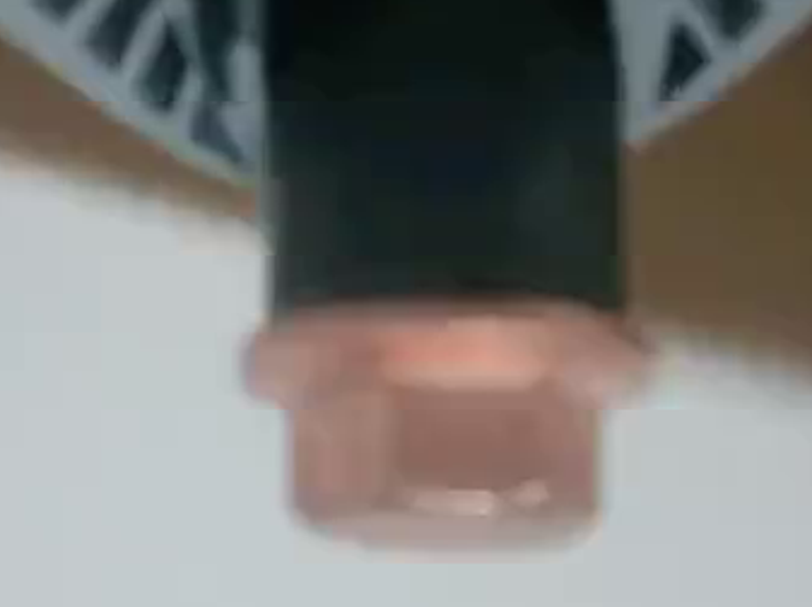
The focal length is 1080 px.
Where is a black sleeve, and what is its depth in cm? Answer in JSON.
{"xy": [444, 68], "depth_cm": 11.5}
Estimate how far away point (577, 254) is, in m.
0.114
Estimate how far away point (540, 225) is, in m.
0.113
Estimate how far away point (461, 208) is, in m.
0.112
